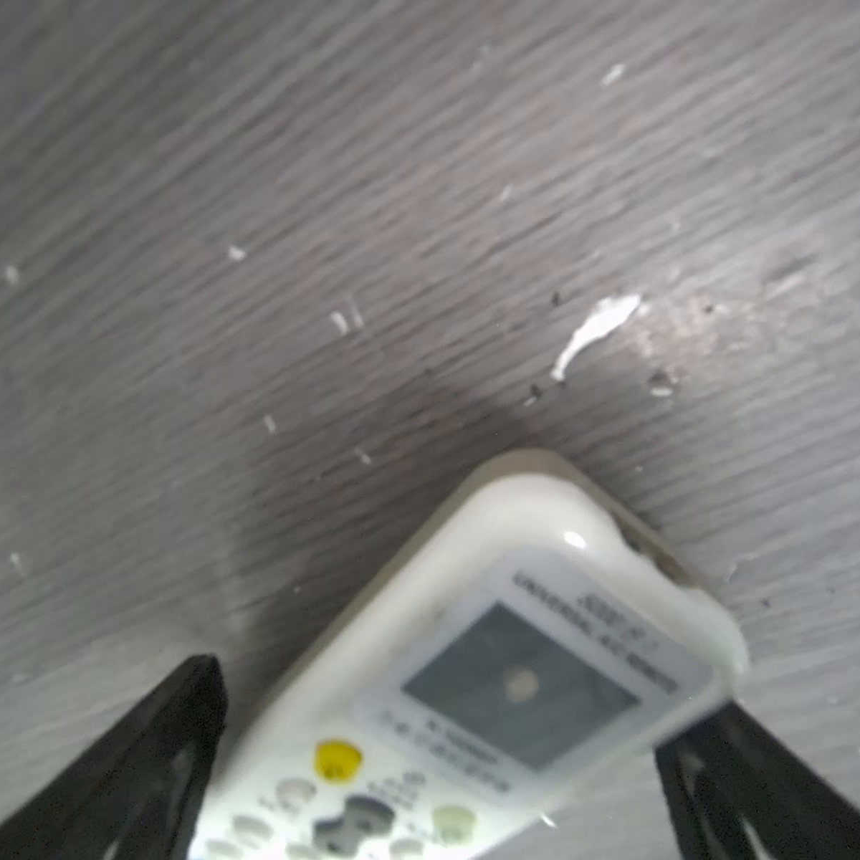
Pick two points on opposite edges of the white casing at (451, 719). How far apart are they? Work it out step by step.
Physical span ≈ 5.0 cm
Opposite edges: (340, 615), (549, 811)
Span in the image = √((549 - 340)² + (811 - 615)²) = 287 px
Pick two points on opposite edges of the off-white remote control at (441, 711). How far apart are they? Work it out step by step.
Physical span ≈ 5.0 cm
Opposite edges: (340, 616), (548, 811)
Span in the image = √((548 - 340)² + (811 - 616)²) = 285 px
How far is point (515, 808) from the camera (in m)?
0.084
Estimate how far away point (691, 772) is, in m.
0.083
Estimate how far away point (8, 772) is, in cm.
13.0
